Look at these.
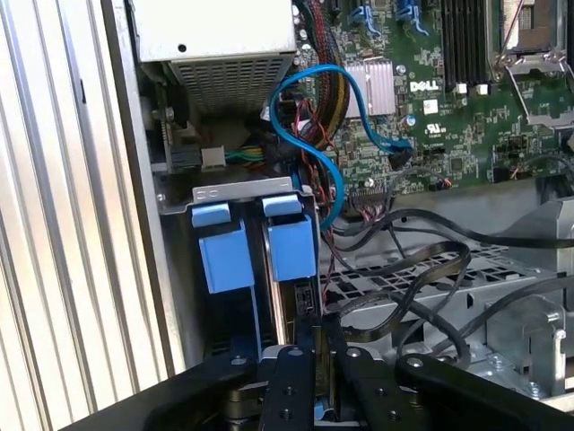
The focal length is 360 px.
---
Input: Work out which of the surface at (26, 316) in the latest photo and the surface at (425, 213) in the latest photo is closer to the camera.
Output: the surface at (26, 316) in the latest photo
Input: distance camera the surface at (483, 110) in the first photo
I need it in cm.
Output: approximately 32.2cm
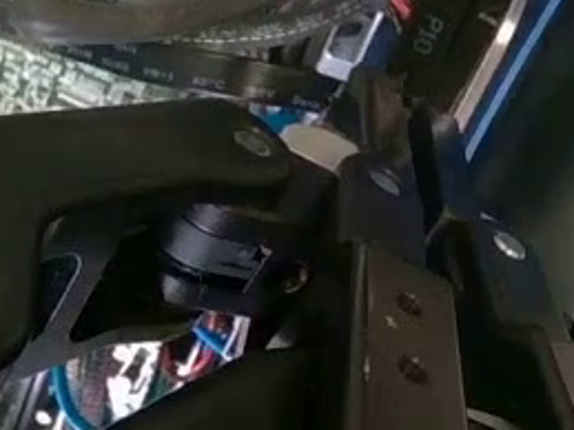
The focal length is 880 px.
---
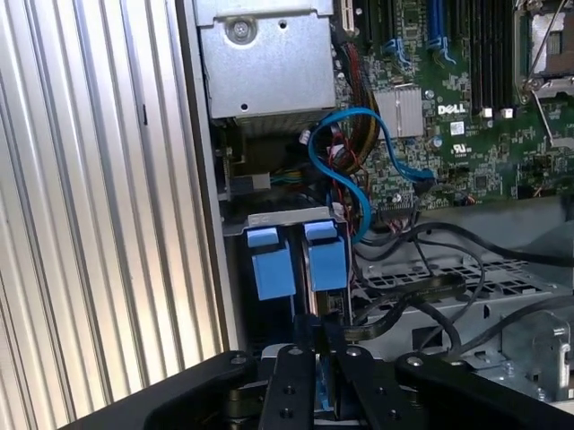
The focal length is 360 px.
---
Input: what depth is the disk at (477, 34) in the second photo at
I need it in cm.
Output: approximately 16.0cm
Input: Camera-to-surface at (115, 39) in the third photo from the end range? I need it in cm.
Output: approximately 12.8cm
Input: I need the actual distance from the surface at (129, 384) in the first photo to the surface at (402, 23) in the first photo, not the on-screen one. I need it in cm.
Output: approximately 38.3cm
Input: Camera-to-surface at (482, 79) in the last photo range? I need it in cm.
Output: approximately 32.6cm
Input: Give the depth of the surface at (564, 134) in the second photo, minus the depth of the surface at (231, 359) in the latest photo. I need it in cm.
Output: 14.7cm
